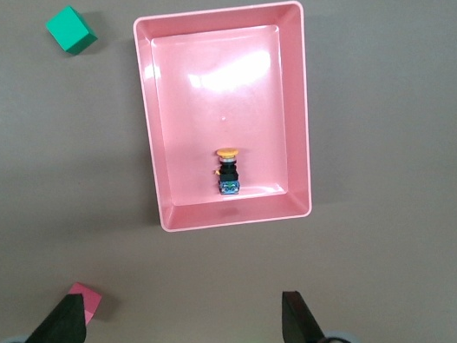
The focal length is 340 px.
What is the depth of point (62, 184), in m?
0.611
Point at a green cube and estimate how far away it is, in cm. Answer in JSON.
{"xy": [68, 26], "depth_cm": 50.6}
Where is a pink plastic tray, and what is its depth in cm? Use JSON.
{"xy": [224, 69], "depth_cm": 57.4}
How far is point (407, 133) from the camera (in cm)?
60.8
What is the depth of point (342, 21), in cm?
56.0
